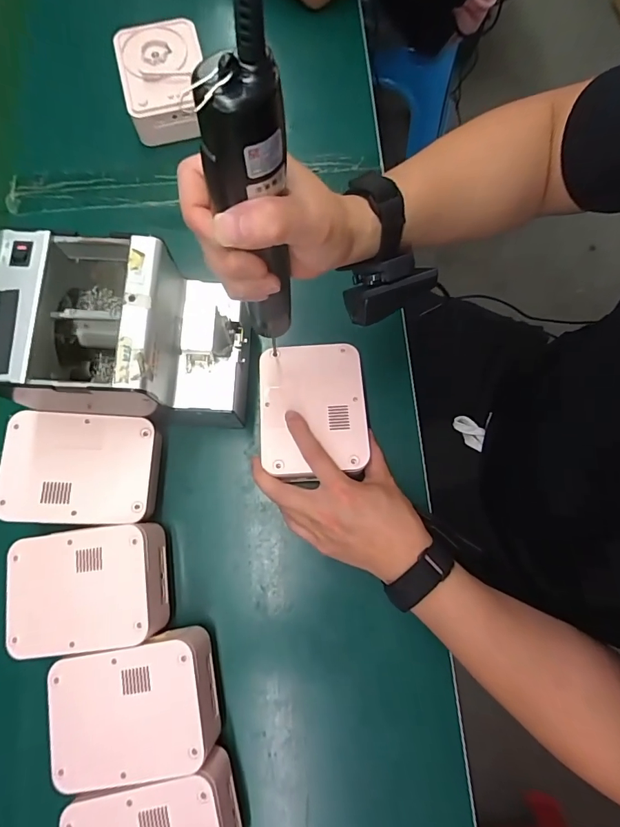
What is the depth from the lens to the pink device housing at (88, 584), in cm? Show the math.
Edge pixels: (6, 591), (169, 591)
Physical size across the view ~ 15.0 cm
Size in pixels = 169 - 6 = 163 px
Focal length ~ 430 px
Depth = focal length * physical size / size in pixels = 430 * 15.0 / 163 = 39.6 cm
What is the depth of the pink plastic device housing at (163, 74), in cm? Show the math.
Edge pixels: (157, 21), (157, 146)
Physical size across the view ~ 14.8 cm
Size in pixels = 146 - 21 = 125 px
Depth = focal length * physical size / size in pixels = 430 * 14.8 / 125 = 50.9 cm
